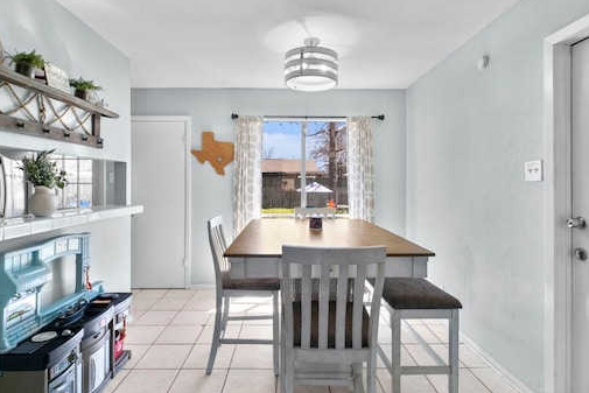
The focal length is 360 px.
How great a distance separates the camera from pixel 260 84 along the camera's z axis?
415cm

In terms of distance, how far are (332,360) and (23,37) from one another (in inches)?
92.9

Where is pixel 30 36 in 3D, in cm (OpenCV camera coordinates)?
(-150, -91, 200)

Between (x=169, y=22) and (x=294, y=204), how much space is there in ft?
8.65

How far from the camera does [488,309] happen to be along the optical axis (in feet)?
8.88

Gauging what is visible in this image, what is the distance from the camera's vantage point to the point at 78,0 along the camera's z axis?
2.20 metres

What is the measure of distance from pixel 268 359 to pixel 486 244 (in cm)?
180

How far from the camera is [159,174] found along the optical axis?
4.27 metres

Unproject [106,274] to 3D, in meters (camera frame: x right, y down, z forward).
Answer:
(-1.50, 0.62, 2.91)

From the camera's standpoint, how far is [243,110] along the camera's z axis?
14.2 feet

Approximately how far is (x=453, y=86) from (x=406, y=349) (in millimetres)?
2229

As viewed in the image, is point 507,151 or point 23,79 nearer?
point 23,79

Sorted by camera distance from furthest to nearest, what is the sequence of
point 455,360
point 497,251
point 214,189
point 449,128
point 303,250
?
point 214,189, point 449,128, point 497,251, point 455,360, point 303,250

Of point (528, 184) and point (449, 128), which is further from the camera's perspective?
point (449, 128)

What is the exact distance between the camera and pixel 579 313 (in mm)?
1941

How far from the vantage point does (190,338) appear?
9.92ft

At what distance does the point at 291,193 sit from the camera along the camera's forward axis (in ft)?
15.1

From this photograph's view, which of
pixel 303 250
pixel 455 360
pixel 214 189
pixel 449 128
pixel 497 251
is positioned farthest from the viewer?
pixel 214 189

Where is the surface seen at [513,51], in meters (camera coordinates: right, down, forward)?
(1.40, -0.93, 2.31)

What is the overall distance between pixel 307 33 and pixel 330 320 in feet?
6.62

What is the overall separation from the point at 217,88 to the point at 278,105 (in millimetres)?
756

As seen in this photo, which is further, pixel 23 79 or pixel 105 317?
pixel 105 317

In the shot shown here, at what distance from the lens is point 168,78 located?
3.92 m
